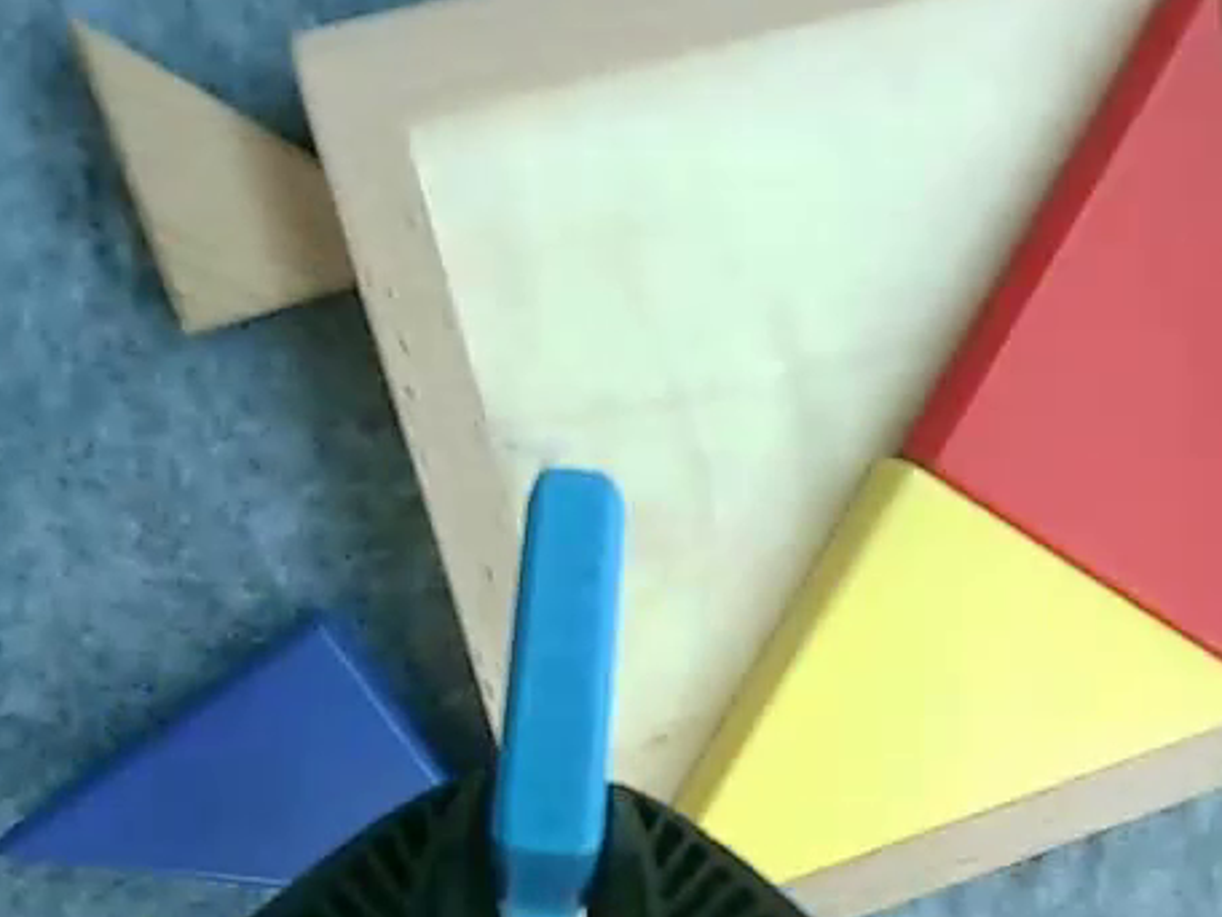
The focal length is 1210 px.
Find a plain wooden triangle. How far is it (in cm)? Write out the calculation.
Pixel: (210, 199)
Edge pixels: (126, 187), (274, 132)
Size in the image = √((274 − 126)² + (187 − 132)²) = 158 px
Actual size ≈ 1.7 cm
Distance = focal length × actual size ÷ size in the image = 1210 × 1.7 ÷ 158 = 13.0 cm
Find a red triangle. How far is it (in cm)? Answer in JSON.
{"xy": [1145, 387], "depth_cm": 15.8}
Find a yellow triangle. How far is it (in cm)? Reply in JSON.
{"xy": [971, 682], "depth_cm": 16.1}
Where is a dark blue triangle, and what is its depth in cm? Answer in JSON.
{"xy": [247, 778], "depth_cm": 14.6}
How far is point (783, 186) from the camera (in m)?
0.15
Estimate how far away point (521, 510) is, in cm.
14.6
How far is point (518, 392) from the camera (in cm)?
14.4
